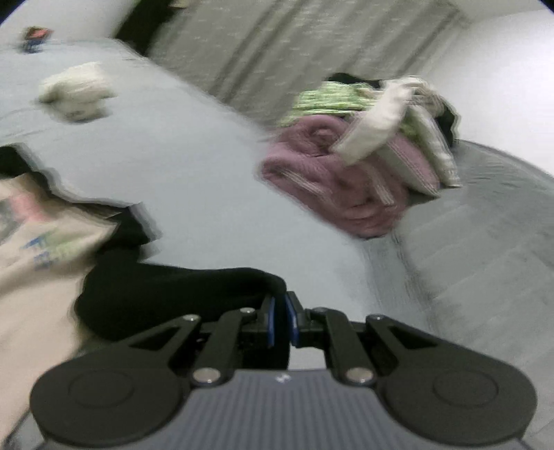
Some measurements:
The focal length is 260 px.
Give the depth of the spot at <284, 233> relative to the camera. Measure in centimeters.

61.9 cm

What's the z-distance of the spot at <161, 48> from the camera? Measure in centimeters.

180.4 cm

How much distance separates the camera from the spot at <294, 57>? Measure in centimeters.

189.1 cm

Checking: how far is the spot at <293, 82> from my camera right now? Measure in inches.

79.6 in

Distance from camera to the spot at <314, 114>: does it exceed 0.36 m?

yes

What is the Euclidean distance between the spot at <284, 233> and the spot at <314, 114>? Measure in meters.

0.456 m

